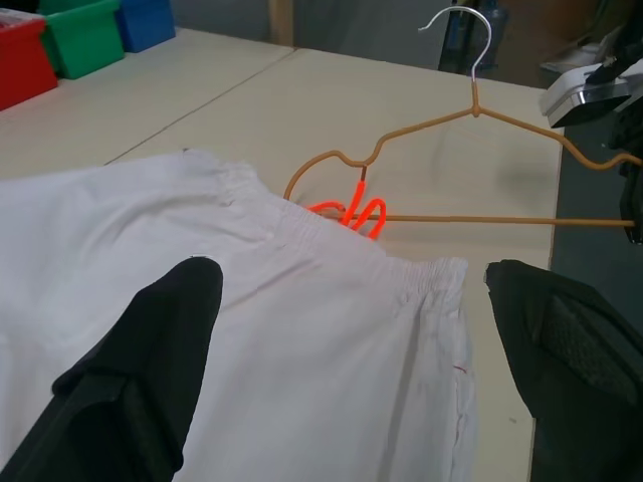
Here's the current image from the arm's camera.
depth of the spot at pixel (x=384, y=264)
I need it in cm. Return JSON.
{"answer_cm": 25.0}
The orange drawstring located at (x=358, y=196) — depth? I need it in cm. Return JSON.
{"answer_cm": 31.2}
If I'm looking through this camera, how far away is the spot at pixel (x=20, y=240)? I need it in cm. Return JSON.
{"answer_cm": 27.6}
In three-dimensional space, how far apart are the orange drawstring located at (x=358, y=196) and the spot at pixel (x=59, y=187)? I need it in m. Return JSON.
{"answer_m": 0.239}
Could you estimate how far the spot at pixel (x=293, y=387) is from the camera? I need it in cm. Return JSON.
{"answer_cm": 20.1}
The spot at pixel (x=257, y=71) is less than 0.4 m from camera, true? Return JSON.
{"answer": false}
